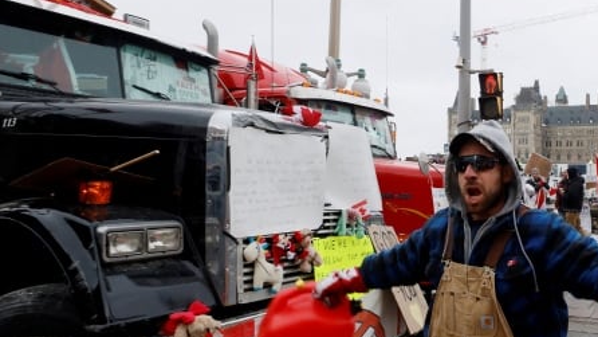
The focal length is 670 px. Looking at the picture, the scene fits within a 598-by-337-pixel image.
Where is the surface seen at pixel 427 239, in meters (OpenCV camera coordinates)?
(0.55, 0.30, 2.81)

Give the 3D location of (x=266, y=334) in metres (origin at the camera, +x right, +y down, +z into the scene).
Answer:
(-0.13, 0.68, 2.77)

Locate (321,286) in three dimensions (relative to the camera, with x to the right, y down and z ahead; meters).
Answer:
(0.09, 0.48, 2.77)

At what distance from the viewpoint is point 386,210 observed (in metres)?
7.86

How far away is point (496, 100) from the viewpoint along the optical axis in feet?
37.9

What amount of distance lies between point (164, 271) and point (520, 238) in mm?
1933

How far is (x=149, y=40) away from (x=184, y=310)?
273cm

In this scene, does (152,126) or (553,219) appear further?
(152,126)

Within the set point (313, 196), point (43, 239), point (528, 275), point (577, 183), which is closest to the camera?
point (528, 275)

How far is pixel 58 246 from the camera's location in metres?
3.46

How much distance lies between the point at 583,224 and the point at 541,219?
1521 centimetres

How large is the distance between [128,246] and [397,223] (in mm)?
4789

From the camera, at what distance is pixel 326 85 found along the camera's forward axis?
31.7ft

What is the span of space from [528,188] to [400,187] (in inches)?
139

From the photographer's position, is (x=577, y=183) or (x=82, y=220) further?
(x=577, y=183)

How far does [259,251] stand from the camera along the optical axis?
3.93 meters

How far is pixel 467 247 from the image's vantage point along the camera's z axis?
2.60 m

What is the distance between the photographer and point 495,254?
250cm

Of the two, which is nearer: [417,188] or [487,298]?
[487,298]

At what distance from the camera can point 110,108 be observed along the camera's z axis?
426 centimetres

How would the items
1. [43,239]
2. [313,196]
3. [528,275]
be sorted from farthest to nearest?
[313,196] > [43,239] > [528,275]

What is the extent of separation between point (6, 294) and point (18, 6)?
6.98 feet

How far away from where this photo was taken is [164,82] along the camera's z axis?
562 centimetres
